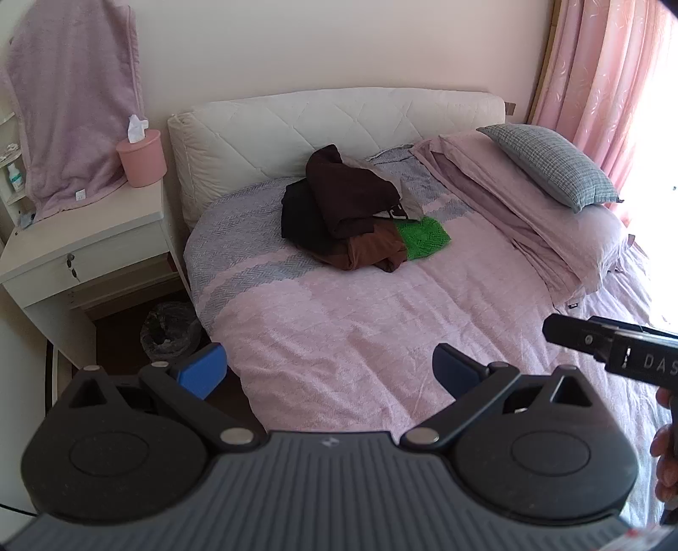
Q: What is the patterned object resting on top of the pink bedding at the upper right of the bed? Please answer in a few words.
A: A grey checked pillow
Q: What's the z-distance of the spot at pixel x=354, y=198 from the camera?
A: 74 cm.
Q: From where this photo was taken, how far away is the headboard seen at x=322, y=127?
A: 93 cm.
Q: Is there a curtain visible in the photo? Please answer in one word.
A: Yes
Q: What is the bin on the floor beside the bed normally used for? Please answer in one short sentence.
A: It is normally used for holding rubbish.
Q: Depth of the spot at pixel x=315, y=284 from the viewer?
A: 68 cm.
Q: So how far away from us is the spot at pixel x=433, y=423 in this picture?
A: 6 cm.
